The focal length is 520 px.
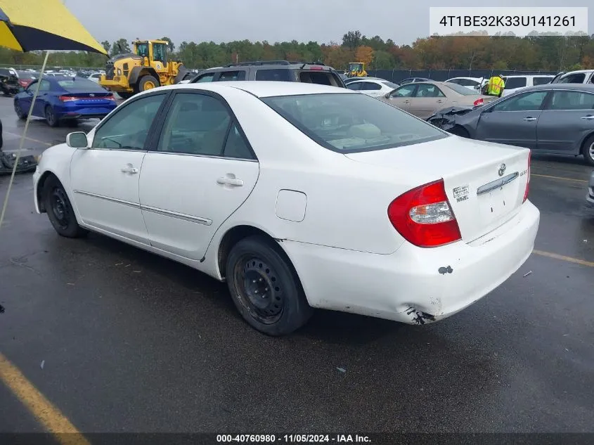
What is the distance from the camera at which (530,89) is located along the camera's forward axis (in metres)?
10.2

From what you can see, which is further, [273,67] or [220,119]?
[273,67]

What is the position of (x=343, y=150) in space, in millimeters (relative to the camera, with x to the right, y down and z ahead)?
(277, -429, 3119)

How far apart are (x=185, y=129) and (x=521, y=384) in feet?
9.24

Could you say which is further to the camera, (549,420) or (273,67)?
(273,67)

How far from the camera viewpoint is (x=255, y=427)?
2604 mm

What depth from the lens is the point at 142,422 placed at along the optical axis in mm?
2633

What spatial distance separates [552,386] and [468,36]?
70477mm

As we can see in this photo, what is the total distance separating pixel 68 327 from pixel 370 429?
2187 mm

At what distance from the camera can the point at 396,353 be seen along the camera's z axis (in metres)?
3.28

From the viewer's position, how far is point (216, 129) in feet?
12.1

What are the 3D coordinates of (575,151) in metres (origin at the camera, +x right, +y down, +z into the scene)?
(5.15, -1.31, 9.66)

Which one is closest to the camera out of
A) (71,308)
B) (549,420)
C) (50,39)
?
(549,420)

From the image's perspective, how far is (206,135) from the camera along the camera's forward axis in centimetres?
374

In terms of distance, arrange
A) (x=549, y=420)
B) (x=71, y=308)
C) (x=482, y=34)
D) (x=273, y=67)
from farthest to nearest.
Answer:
(x=482, y=34) > (x=273, y=67) > (x=71, y=308) > (x=549, y=420)

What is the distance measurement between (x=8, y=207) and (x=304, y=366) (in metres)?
5.27

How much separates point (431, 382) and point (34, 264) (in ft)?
11.9

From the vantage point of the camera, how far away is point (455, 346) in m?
3.35

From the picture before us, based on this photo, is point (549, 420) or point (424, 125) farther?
point (424, 125)

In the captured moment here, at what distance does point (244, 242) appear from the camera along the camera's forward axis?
11.0 feet

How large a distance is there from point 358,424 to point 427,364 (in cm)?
74

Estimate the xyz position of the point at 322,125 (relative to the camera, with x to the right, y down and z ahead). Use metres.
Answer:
(0.17, -0.64, 3.43)

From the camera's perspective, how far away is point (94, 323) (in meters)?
3.63
